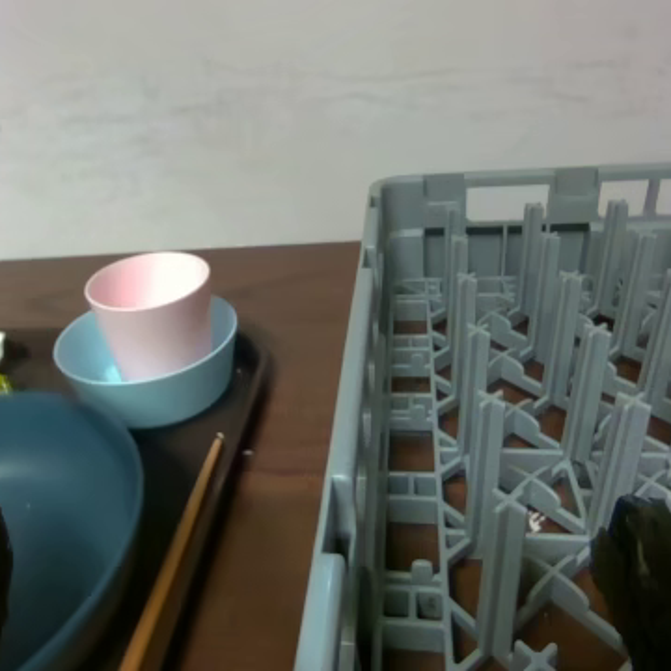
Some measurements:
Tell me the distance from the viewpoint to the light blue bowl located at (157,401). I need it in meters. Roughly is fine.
0.36 m.
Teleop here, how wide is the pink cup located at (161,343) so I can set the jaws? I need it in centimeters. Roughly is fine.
7 cm.
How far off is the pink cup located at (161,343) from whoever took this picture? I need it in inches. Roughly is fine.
14 in.
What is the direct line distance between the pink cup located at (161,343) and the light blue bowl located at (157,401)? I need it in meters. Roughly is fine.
0.04 m.
